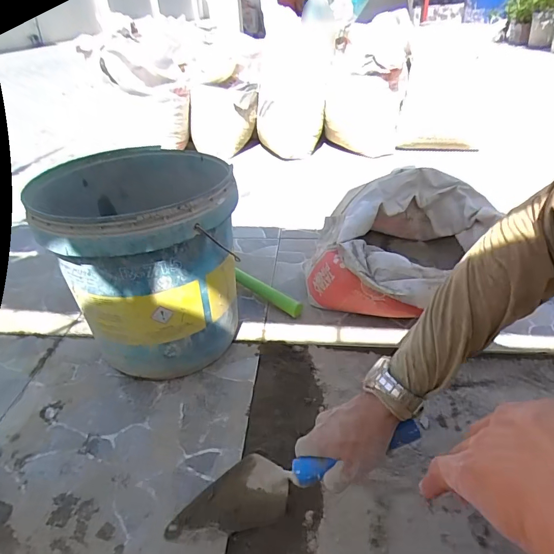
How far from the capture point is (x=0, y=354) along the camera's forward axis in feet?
2.520

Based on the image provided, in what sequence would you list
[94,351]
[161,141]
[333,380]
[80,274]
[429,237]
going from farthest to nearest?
1. [161,141]
2. [429,237]
3. [94,351]
4. [333,380]
5. [80,274]

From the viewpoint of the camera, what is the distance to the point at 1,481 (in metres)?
0.562

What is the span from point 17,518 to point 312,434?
1.356ft

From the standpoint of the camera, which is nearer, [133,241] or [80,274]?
[133,241]

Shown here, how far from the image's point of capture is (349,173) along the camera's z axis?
5.380 ft

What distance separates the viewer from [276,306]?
2.767 feet

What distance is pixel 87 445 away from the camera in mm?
608

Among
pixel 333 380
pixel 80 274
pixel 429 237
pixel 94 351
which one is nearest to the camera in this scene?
pixel 80 274

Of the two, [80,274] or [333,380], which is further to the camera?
[333,380]

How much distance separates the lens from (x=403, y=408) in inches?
15.99

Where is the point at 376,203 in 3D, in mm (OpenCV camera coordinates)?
(189, -139, 752)

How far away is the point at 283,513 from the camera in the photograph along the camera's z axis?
1.689ft

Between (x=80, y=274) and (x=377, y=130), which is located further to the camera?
(x=377, y=130)

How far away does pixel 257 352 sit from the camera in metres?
0.752

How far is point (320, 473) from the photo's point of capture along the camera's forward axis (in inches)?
17.86

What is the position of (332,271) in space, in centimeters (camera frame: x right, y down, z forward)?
(10.9, -1.0, 77.7)

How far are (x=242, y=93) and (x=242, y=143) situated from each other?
7.93 inches

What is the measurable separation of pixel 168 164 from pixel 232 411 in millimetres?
461

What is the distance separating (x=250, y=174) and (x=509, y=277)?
138.3cm

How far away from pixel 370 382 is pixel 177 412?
35.7cm

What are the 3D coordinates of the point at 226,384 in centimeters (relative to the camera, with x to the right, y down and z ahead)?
(-8.8, 18.8, 69.3)

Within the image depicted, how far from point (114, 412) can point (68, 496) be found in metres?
0.134
